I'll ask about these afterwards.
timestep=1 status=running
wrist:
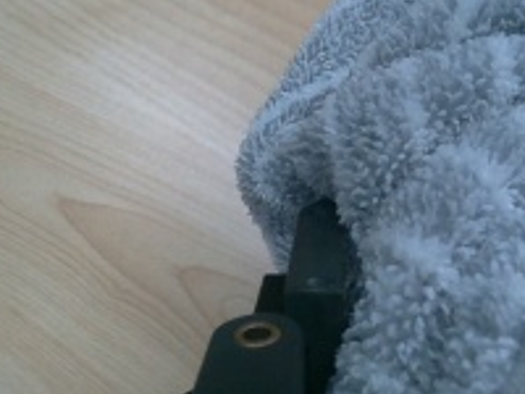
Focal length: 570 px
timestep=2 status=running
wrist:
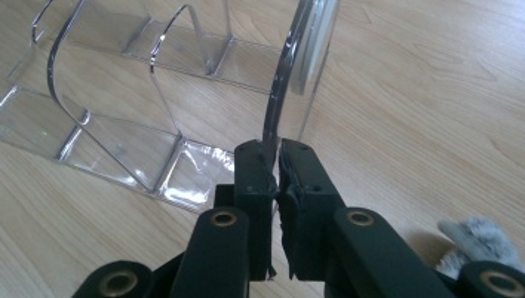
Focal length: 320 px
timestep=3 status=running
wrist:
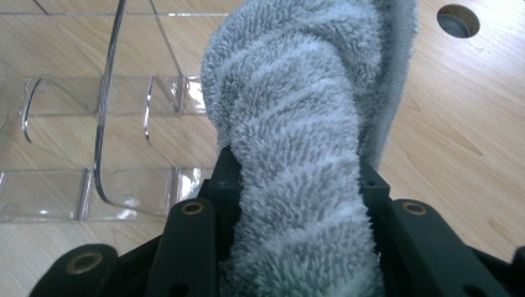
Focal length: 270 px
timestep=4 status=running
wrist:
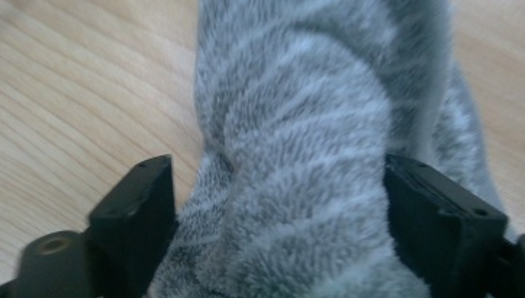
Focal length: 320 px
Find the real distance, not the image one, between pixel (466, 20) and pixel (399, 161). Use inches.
3.9 in

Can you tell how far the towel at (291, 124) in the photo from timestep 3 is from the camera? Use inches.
3.1 in

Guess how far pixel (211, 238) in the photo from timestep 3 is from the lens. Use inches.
2.4 in

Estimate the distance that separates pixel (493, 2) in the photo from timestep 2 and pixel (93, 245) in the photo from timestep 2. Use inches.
14.0 in

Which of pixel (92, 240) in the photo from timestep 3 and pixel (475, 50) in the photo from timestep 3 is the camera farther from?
pixel (475, 50) in the photo from timestep 3

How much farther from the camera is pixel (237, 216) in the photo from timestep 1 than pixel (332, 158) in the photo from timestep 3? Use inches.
6.0 in

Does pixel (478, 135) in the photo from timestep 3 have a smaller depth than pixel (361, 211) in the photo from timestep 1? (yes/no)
no

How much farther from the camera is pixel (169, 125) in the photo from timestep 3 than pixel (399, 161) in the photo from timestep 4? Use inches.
6.6 in

